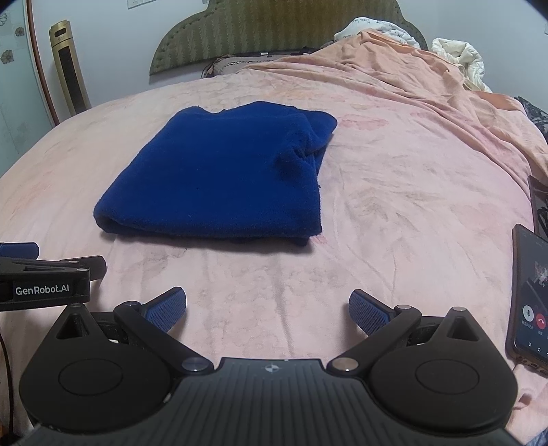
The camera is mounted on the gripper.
Where in the image can you see the bed? It may not be in the frame, in which case answer "absent".

(394,192)

Now determine: pixel (209,22) or pixel (219,251), which is farther from the camera? Answer in a sentence.

I think pixel (209,22).

Please identify which of the folded blue garment seen at (219,178) and pixel (421,380) is nearest the camera. Answer in a sentence. It may not be in the frame, in which case answer "absent".

It looks like pixel (421,380) is nearer.

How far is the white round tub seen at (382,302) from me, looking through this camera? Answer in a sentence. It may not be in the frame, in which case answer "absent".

absent

